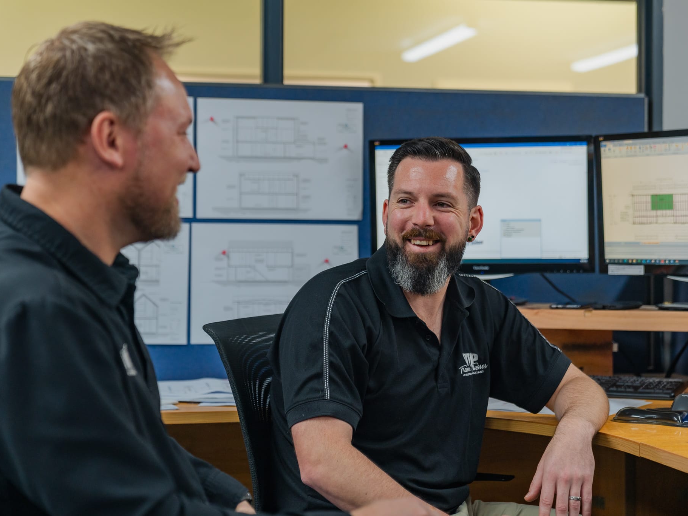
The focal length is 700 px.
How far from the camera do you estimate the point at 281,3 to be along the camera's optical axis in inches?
82.7

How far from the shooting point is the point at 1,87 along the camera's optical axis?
77.9 inches

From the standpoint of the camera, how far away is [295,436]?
3.80 ft

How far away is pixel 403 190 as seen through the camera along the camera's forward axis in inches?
57.6

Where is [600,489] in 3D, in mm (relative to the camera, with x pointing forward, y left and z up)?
(1639, -604, -545)

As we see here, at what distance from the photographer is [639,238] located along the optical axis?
1862 mm

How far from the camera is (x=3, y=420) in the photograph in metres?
0.54

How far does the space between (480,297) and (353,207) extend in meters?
0.67

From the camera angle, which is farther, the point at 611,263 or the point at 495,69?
the point at 495,69

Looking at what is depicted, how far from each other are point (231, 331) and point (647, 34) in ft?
5.58

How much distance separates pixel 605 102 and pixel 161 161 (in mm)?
1819

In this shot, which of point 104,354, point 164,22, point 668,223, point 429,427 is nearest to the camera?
point 104,354

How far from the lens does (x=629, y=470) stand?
153cm

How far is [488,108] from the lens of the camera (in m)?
2.16

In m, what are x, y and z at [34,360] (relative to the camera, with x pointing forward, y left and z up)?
(0.54, 0.24, -0.08)

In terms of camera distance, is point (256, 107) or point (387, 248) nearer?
point (387, 248)

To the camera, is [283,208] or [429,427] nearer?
[429,427]

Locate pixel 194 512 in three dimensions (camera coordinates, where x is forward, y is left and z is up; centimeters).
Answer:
(61, 13, -22)

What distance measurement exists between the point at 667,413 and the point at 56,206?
120cm

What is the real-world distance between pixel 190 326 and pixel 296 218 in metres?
0.44

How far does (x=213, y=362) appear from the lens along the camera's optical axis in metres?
2.06

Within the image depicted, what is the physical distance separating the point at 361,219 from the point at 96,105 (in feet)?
4.76

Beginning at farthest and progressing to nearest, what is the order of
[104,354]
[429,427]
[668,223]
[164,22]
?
[164,22]
[668,223]
[429,427]
[104,354]
